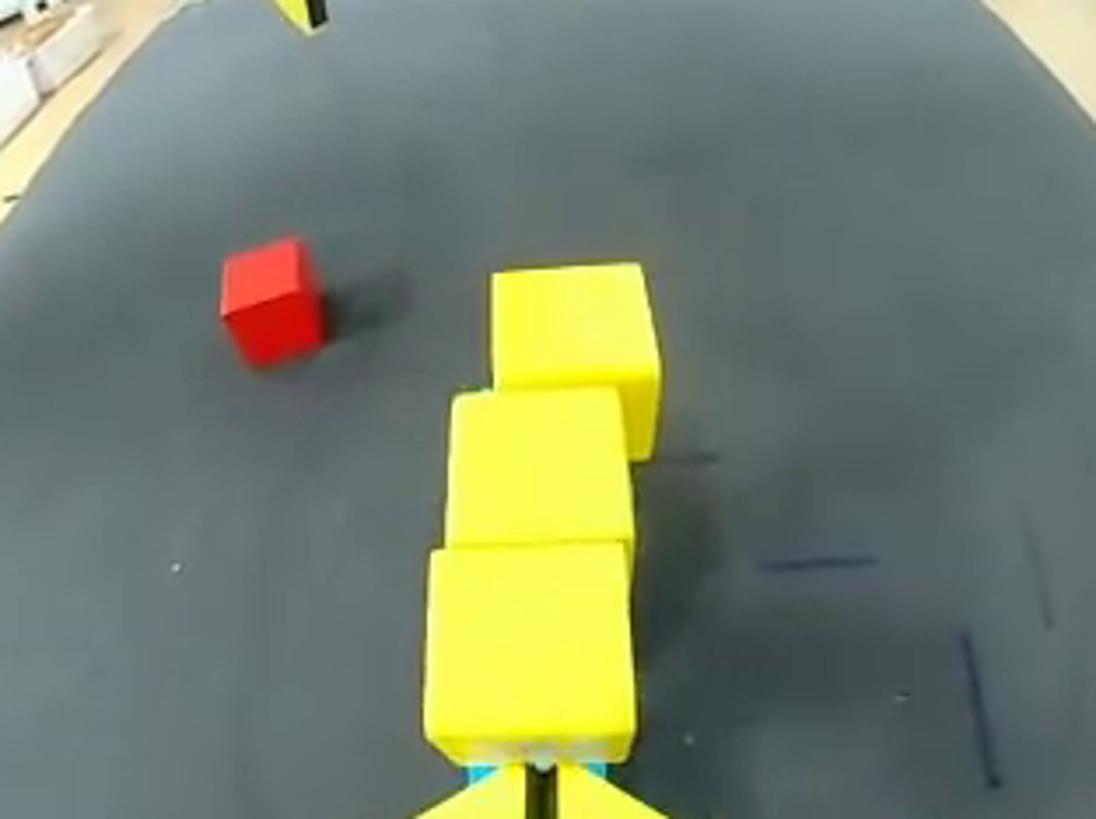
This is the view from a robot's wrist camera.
Should I tell a person facing the camera to turn to their left from the small yellow cube at 533,456 to find the red cube at 271,299?
Answer: no
If you slide a card upward over the picture from the bottom, which of the small yellow cube at 533,456 or the red cube at 271,299 disappears later?
Answer: the red cube
Picture a shutter sliding up over the image from the bottom. Which gets covered first: the red cube at 271,299 or the small yellow cube at 533,456?
Answer: the small yellow cube
